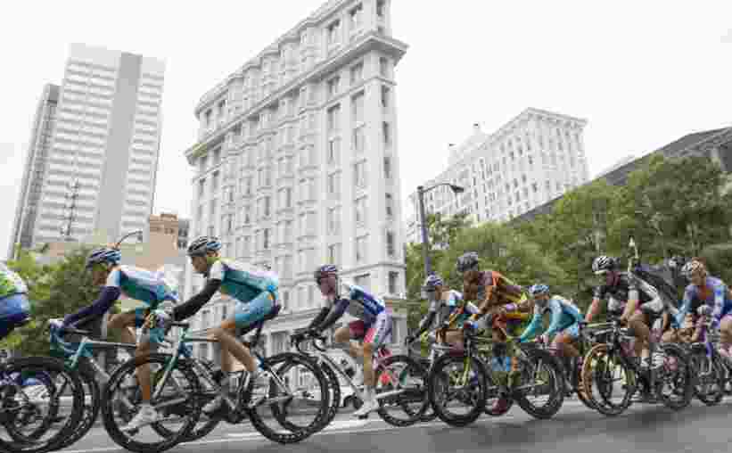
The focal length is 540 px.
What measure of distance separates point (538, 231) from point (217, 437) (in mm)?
33810

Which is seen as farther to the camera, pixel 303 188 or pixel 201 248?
pixel 303 188

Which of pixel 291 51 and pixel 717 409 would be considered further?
pixel 291 51

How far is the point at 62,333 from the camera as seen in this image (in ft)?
18.8

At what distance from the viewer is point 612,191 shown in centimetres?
3240

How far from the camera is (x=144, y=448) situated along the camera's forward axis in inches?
196

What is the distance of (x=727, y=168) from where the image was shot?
38869 millimetres

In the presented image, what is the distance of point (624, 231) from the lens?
28.3 metres

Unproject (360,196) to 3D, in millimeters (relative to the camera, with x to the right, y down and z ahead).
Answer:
(-478, -2541, 45563)

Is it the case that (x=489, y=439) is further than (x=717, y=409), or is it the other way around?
(x=717, y=409)

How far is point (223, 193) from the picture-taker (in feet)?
195

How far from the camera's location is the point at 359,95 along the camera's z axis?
49.8 metres

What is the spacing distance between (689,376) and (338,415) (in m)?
5.70

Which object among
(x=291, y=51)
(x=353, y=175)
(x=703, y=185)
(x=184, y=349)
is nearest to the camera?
(x=184, y=349)

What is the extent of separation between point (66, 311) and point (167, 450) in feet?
95.9

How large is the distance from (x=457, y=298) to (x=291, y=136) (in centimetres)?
4699

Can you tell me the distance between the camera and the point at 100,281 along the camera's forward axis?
678cm

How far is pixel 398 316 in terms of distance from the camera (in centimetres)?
4243

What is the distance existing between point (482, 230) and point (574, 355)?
23.5 m

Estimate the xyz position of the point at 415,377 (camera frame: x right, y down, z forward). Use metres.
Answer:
(0.66, 2.04, 7.31)

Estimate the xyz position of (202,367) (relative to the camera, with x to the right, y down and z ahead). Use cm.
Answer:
(-167, 144, 546)

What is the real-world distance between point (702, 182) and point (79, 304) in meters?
34.1

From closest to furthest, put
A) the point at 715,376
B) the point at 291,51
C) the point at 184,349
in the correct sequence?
the point at 184,349 < the point at 715,376 < the point at 291,51
